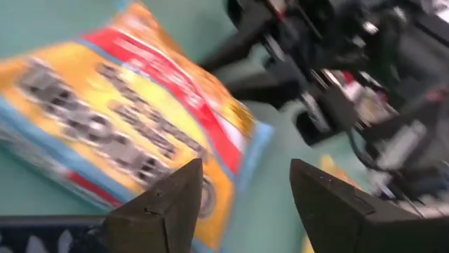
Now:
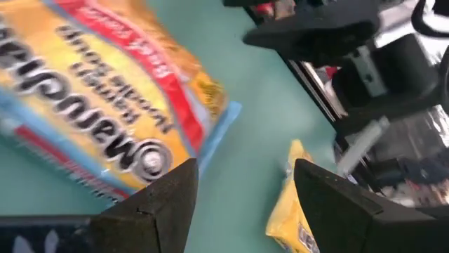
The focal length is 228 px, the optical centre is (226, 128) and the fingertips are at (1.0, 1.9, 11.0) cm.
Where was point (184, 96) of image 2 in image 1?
[218, 123]
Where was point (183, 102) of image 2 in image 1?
[218, 130]
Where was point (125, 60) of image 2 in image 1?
[161, 93]
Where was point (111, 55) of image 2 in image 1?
[147, 90]
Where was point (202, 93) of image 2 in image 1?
[235, 117]
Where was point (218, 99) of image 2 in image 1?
[250, 122]
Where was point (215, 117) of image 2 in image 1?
[249, 141]
